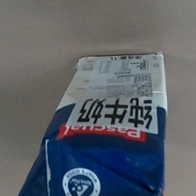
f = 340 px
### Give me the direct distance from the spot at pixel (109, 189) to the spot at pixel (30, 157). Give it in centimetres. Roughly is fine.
23 cm

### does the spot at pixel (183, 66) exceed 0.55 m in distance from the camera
No

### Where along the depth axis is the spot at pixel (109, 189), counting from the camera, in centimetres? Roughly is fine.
14 cm

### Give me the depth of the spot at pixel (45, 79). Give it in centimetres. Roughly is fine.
33 cm

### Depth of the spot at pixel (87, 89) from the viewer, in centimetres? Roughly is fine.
23 cm

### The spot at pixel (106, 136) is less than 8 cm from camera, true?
No

